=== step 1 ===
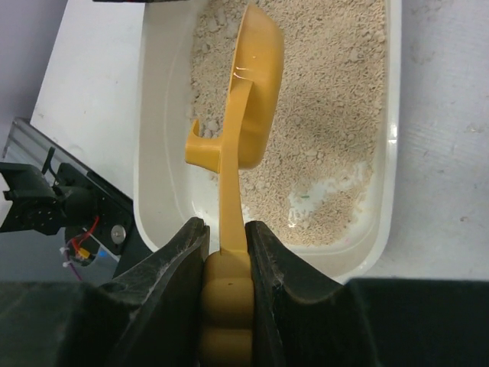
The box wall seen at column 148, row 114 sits 15.6 inches from the camera.
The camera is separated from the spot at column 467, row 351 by 1.2 inches.
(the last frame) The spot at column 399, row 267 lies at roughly 12.7 inches from the camera.
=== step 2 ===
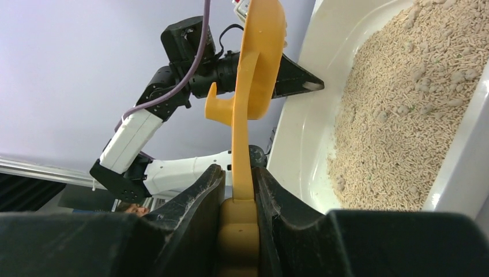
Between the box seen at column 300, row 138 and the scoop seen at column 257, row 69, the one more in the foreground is the scoop.
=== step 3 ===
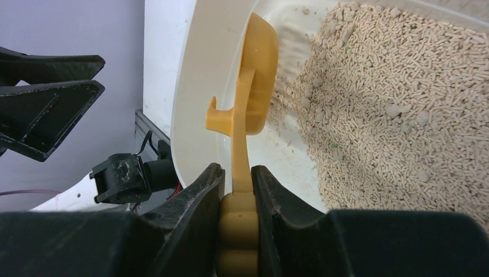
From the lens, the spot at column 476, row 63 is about 5.3 inches away.
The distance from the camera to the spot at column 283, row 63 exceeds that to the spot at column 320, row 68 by 1.6 inches.
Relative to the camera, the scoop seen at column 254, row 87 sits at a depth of 7.4 inches.
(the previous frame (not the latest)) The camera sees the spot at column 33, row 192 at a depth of 113.5 inches.
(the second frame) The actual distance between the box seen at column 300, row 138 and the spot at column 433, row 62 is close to 8.4 inches.
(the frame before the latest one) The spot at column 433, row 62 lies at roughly 9.9 inches from the camera.
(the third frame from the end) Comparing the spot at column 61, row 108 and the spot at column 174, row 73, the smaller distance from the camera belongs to the spot at column 174, row 73.
